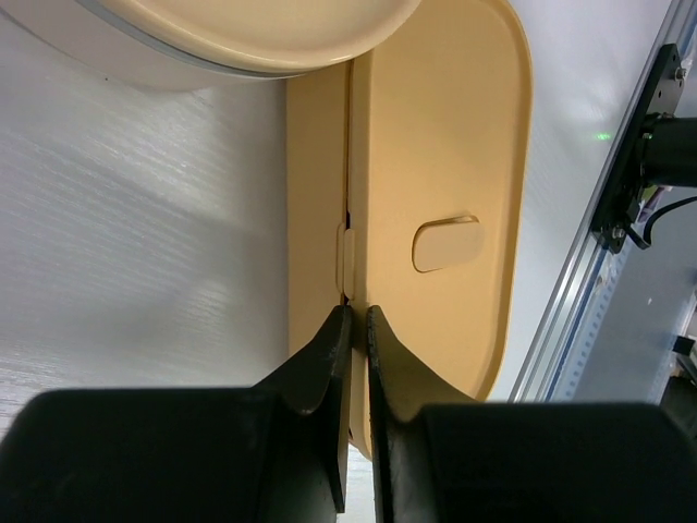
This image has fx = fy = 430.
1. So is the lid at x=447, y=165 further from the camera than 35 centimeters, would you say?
No
